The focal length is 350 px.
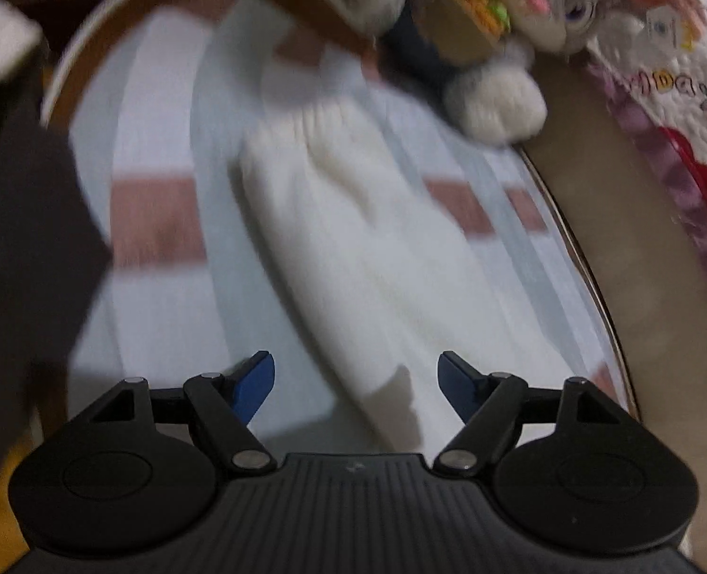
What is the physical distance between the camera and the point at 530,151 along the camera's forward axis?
47.5 centimetres

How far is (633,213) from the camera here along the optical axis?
1.157 feet

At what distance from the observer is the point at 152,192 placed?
7.09 inches

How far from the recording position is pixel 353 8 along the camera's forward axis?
0.273 meters

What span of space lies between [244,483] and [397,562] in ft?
0.100

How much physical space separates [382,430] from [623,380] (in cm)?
39.1

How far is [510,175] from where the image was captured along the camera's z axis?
15.83 inches

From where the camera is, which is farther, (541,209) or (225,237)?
(541,209)

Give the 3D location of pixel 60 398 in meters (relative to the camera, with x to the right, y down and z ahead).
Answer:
(-0.132, 0.052, 0.114)

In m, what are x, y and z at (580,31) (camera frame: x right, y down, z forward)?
(0.270, -0.301, 0.271)

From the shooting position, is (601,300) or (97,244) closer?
(97,244)

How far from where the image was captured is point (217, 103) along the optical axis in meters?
0.230

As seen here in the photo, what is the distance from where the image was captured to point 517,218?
36.4cm

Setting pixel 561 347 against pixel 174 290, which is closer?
pixel 174 290

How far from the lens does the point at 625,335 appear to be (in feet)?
1.247

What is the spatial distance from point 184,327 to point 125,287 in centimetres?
3.8

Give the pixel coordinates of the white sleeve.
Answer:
(348, 248)

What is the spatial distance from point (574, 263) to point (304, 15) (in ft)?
1.383
